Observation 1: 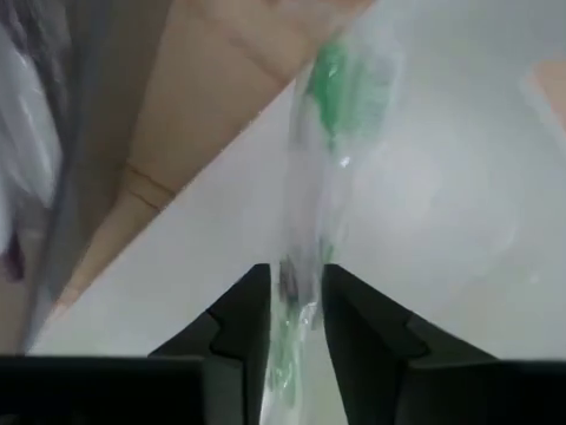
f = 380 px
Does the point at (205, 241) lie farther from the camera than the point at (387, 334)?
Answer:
yes
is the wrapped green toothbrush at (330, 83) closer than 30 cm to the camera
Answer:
yes
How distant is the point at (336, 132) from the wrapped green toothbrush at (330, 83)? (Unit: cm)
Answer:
1.9
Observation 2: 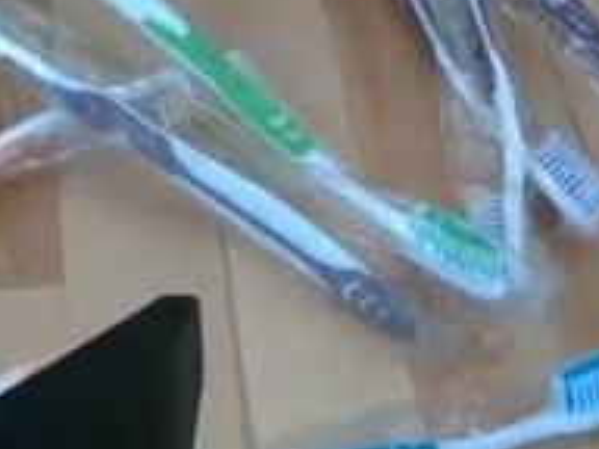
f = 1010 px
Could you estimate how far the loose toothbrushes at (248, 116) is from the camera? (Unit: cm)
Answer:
28.8
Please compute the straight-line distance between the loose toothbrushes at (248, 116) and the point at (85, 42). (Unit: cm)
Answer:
6.1
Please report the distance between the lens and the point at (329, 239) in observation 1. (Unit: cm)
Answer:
17.1
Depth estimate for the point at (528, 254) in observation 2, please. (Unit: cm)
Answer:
27.9
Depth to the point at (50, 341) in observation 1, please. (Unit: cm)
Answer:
17.2
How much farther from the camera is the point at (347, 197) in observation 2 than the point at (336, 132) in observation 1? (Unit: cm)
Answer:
12.5
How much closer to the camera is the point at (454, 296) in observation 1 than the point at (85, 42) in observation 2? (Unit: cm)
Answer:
12.3
